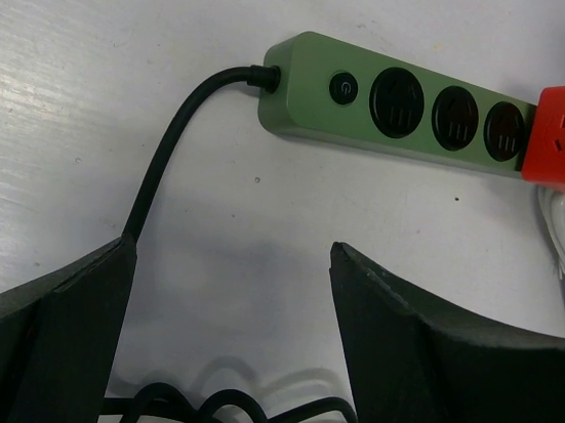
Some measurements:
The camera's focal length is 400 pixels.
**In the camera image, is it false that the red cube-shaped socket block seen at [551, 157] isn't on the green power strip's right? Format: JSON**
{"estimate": "yes"}

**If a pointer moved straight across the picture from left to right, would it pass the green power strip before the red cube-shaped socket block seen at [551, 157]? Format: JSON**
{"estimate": "yes"}

